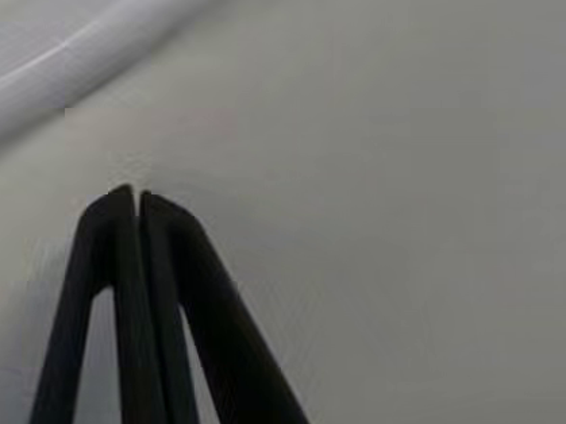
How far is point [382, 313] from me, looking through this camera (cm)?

14.7 centimeters from the camera.

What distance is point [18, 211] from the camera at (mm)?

Estimated at 139 millimeters.

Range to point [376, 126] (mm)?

Point [376, 126] sits about 146 millimeters away.

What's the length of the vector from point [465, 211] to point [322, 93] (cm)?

It comes to 2.9 centimeters.

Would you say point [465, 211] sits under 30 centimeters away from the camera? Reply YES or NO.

YES

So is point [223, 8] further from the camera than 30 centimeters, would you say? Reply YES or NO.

NO

